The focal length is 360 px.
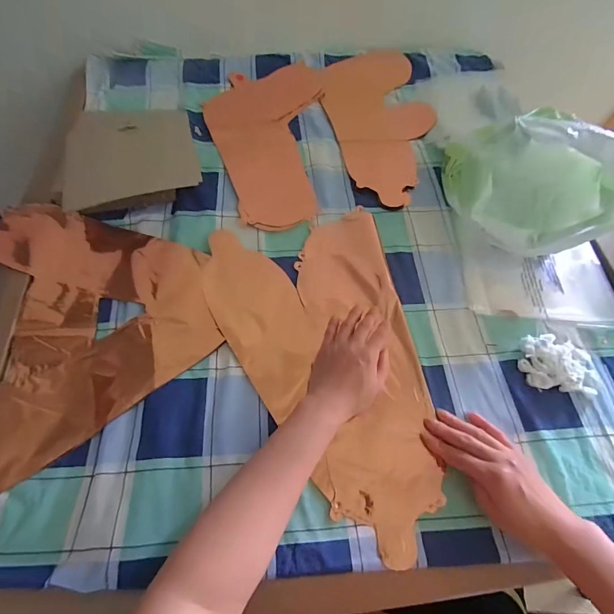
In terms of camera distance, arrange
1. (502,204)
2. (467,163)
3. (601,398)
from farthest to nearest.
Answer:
(502,204), (467,163), (601,398)

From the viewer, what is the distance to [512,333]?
0.48 metres

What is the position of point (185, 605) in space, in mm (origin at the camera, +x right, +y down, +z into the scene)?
(-91, 224, 269)

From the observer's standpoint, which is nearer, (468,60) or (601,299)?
(601,299)

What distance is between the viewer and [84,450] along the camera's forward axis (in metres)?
0.40

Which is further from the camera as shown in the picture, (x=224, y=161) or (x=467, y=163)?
(x=224, y=161)

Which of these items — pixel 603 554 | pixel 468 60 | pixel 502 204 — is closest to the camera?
pixel 603 554

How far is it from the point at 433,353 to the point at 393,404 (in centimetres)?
8.8

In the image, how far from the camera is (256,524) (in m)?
0.32

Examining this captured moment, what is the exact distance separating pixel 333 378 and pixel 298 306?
0.12 m

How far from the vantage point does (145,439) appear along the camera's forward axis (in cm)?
39.6

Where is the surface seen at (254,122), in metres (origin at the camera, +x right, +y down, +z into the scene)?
(-0.098, -0.344, 0.667)

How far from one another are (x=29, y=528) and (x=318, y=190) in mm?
559

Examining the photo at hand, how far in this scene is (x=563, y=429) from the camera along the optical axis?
0.42 metres

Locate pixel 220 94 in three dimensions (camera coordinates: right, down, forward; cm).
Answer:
(-17.1, -41.7, 70.3)

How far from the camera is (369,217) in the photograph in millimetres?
545

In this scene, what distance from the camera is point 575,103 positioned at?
3.515ft

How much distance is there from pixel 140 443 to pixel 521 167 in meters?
0.66

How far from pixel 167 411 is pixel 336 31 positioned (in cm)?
86.4

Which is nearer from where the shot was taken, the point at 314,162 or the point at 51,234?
the point at 51,234

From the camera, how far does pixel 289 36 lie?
77.6 cm

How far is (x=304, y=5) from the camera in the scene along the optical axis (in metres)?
0.75

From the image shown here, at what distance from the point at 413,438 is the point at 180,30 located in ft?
2.69
